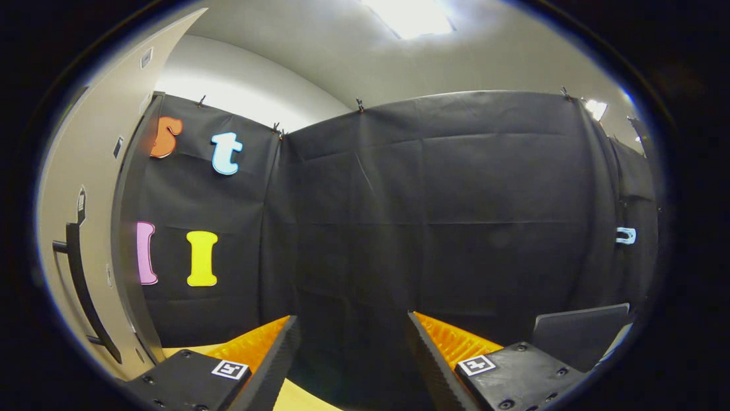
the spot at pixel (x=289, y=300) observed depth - 97.7 centimeters
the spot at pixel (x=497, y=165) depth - 68.9 centimeters
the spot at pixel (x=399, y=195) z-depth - 84.8 centimeters
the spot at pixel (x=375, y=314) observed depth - 76.2 centimeters
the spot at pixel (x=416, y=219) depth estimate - 79.4 centimeters
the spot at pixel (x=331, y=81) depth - 214.0 centimeters
